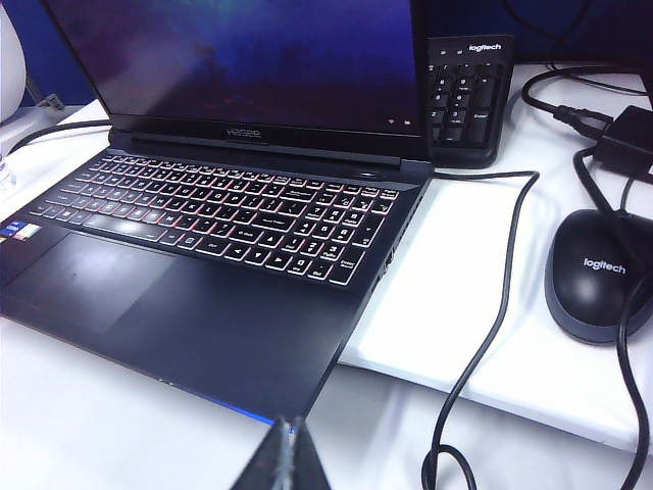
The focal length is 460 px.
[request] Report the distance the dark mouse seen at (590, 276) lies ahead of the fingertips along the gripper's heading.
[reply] About 14.3 centimetres, forward only.
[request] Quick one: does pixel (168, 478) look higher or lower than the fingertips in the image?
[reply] Pixel (168, 478) is lower in the image.
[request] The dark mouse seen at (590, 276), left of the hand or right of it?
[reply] For the dark mouse seen at (590, 276), it's right.
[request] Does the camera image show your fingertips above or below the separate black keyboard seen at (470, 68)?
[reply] In the camera image, the fingertips are below the separate black keyboard seen at (470, 68).
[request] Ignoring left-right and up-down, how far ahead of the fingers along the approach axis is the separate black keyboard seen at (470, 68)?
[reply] 39.4 centimetres forward.
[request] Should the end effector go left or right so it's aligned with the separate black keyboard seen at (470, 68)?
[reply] Right, as far as I can tell.
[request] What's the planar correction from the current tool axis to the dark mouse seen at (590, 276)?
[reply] It's 14.3 centimetres right and 6.2 centimetres down in the gripper's frame.
